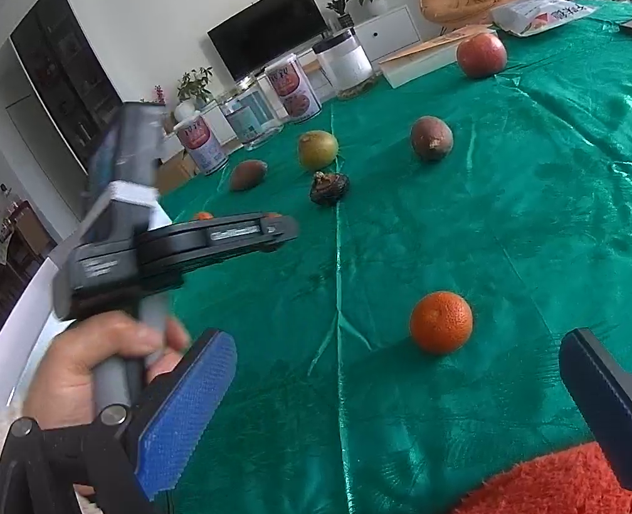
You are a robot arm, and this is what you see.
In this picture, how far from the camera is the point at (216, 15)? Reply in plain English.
The point at (216, 15) has a depth from the camera of 260.2 centimeters.
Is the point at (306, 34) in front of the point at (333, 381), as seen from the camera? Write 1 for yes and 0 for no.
0
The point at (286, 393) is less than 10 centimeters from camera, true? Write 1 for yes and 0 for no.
0
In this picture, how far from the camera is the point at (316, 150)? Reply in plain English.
The distance from the camera to the point at (316, 150) comes out to 45.3 centimeters.
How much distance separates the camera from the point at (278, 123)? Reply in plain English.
Looking through the camera, the point at (278, 123) is about 71.7 centimeters away.
